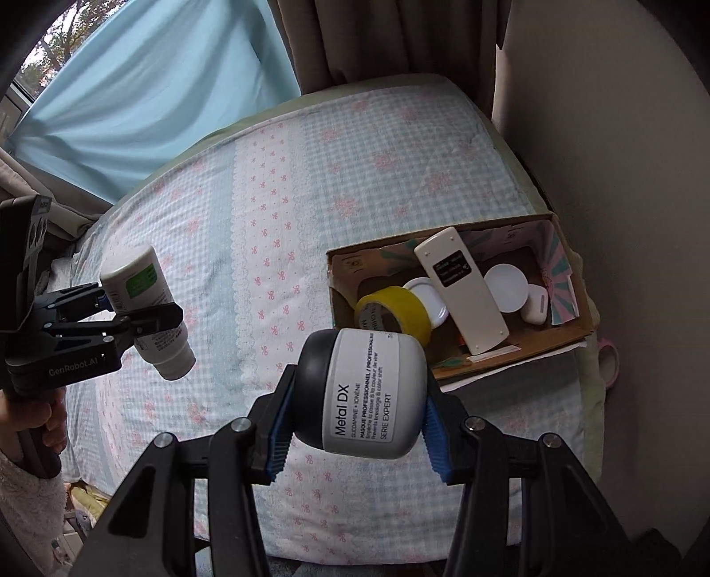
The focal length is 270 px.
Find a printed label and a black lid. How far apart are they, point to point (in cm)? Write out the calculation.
Printed label: pixel (363, 403), depth ≈ 8.6 cm
Black lid: pixel (314, 361), depth ≈ 9.2 cm
Offset in the image plane ≈ 2.1 cm
Depth offset = 9.2 − 8.6 = 0.6 cm
Distance = √(offset in the image plane² + depth offset²) = √(2.1² + 0.6²) = 2.2 cm
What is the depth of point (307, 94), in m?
0.589
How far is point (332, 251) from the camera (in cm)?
33.4
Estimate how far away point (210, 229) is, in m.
0.515
